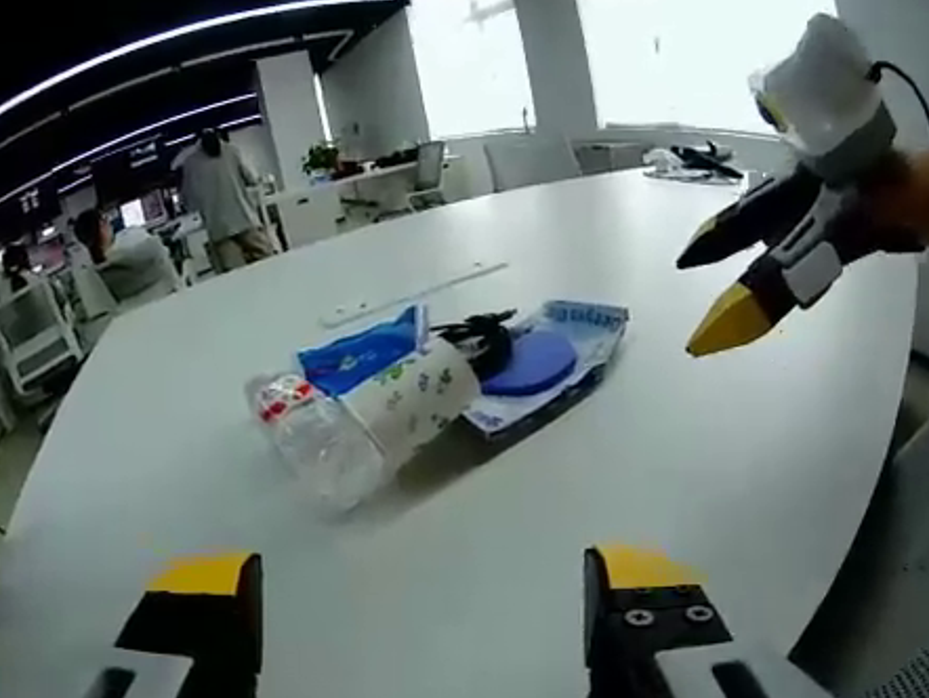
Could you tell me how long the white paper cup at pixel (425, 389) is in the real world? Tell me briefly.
Tip to tip, the white paper cup at pixel (425, 389) measures about 7.8 cm.
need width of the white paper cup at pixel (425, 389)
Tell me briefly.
The real width of the white paper cup at pixel (425, 389) is roughly 5.0 cm.
